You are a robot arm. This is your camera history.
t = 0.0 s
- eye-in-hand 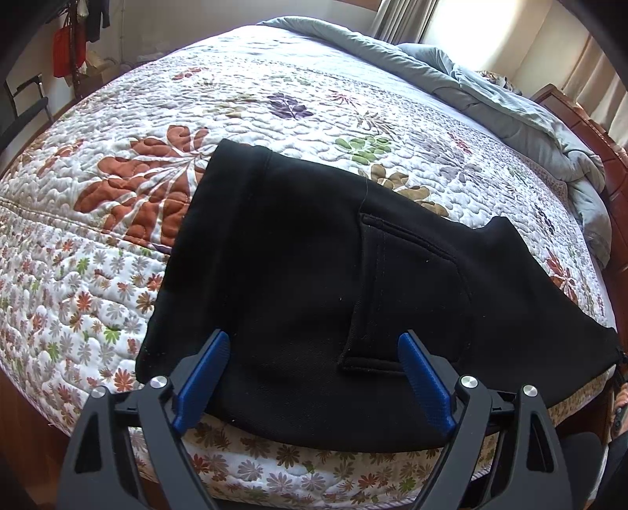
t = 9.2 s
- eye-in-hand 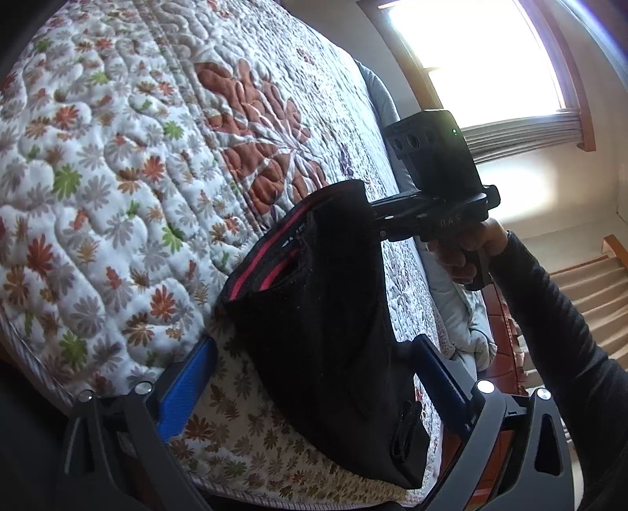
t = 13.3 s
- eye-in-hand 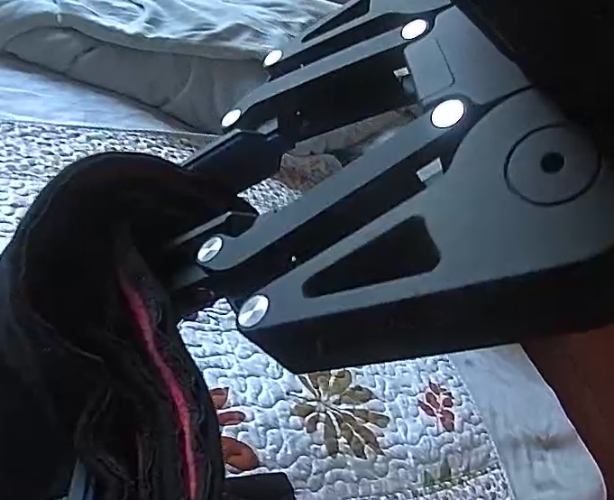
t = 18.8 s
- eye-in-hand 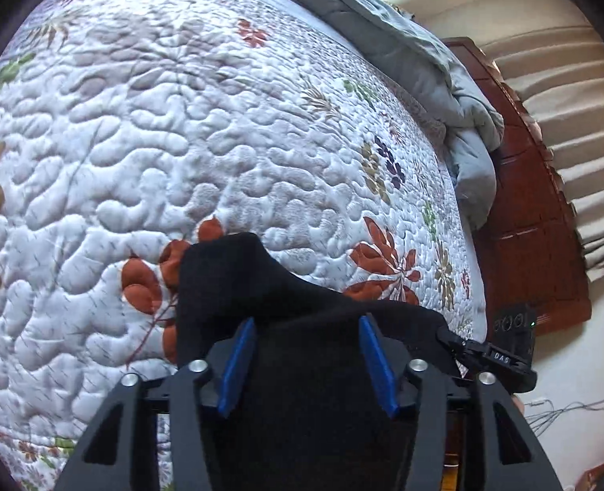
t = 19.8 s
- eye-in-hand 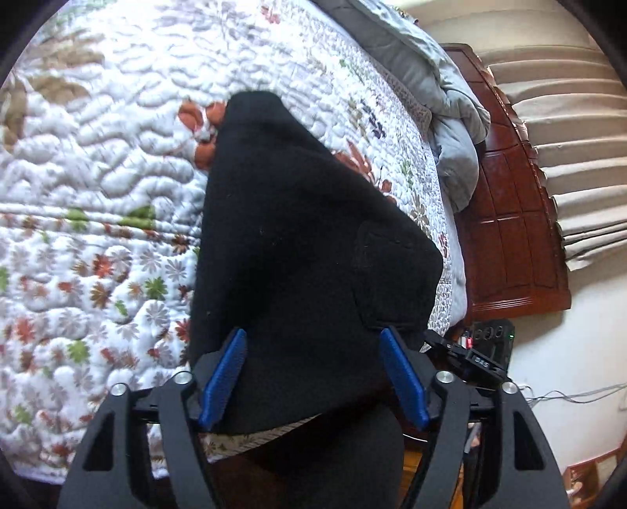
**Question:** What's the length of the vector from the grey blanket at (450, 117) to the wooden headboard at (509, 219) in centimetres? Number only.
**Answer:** 54

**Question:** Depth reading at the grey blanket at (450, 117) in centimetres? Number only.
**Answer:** 69

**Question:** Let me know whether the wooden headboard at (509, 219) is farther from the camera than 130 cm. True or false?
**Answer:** False.

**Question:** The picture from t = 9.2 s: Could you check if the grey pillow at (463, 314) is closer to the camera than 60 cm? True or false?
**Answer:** False.

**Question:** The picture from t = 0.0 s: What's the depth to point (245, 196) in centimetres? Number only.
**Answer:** 13

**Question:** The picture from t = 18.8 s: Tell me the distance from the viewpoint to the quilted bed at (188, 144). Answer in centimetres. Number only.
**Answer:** 13

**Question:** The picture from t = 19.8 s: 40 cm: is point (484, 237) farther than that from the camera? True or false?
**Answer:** True.

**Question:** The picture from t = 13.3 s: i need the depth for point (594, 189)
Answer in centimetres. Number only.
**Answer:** 8

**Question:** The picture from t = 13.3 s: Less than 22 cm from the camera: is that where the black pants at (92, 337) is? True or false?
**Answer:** True.

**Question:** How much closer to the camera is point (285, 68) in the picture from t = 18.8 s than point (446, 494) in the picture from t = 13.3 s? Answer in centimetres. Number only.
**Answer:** 38

